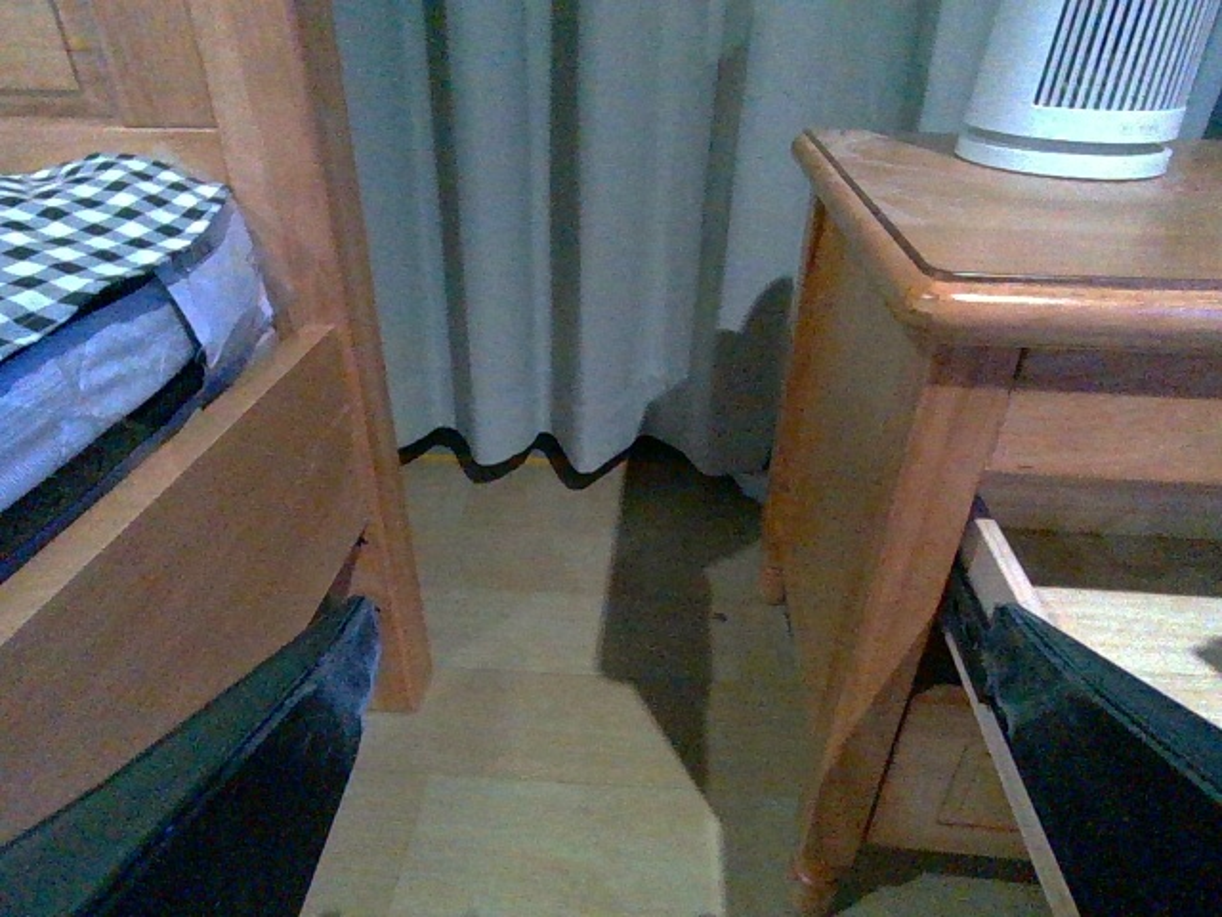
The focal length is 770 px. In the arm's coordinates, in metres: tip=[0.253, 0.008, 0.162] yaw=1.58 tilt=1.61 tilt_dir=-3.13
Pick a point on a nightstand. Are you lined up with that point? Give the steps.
Nightstand: at (898, 383)
Spot straight below the gripper: below the image
Offset right in the image ≈ 0.131 m
Offset up in the image ≈ 0.264 m
Image right, in the arm's axes = (cos(yaw), sin(yaw)) = (cos(1.58), sin(1.58)) = (-0.009, 1.000)
Image up, in the arm's axes = (-sin(yaw), cos(yaw)) = (-1.000, -0.009)
Move = offset right × image right + offset up × image up = 0.131 × (-0.009, 1.000) + 0.264 × (-1.000, -0.009) = (-0.265, 0.129) m
New position = tip + move = (0.253, 0.008) + (-0.265, 0.129) = (-0.012, 0.137) m
Length of the move = √((-0.265)² + 0.129²) = 0.295 m
Lined up (within 0.02 m)? 0.295 ≥ 0.02, so no
